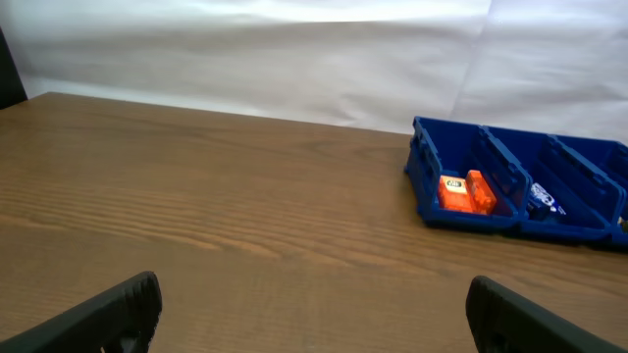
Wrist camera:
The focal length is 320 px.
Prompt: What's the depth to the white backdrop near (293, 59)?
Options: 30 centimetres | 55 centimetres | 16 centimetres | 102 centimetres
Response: 55 centimetres

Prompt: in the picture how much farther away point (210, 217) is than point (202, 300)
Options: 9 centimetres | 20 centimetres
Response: 9 centimetres

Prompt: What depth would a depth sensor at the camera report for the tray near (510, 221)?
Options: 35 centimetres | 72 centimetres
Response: 35 centimetres

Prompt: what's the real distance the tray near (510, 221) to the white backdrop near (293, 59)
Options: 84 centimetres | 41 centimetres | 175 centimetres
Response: 41 centimetres

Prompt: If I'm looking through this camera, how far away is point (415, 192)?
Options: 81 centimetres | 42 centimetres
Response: 42 centimetres

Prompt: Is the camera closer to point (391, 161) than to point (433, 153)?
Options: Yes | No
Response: No

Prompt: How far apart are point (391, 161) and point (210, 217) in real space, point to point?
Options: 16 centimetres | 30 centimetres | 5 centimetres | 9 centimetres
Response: 30 centimetres

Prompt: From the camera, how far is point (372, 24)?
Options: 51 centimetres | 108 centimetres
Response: 51 centimetres

